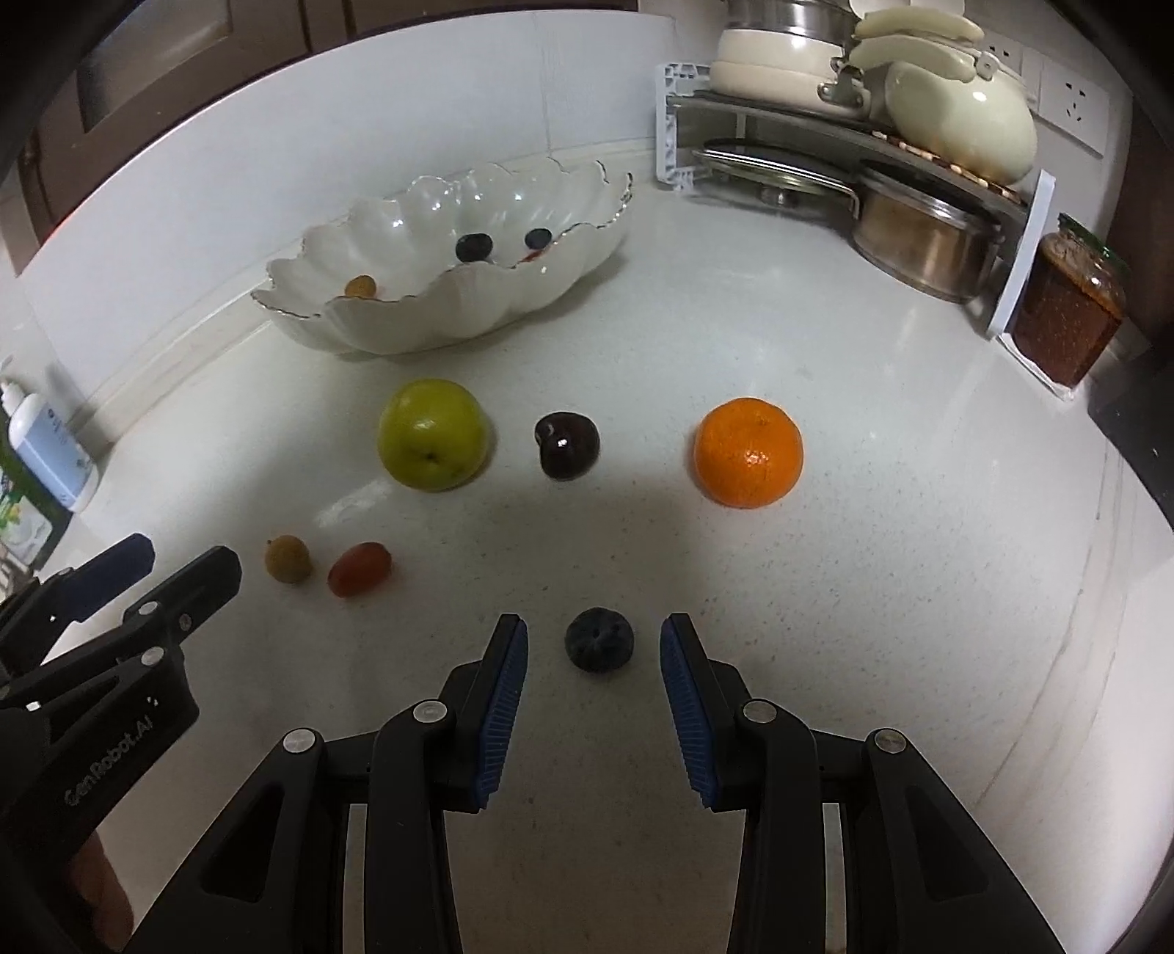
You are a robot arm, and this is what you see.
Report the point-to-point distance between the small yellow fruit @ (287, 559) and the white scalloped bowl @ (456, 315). About 14.4 centimetres apart.
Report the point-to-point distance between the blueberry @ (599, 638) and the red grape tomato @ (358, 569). About 10.0 centimetres apart.
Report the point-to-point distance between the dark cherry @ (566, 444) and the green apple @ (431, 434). About 5.4 centimetres apart.
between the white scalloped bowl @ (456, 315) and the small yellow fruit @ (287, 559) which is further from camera The white scalloped bowl is further away.
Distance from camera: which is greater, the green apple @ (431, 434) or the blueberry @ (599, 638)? The green apple, I'd say.
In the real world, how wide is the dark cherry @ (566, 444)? Roughly 2.6 centimetres.
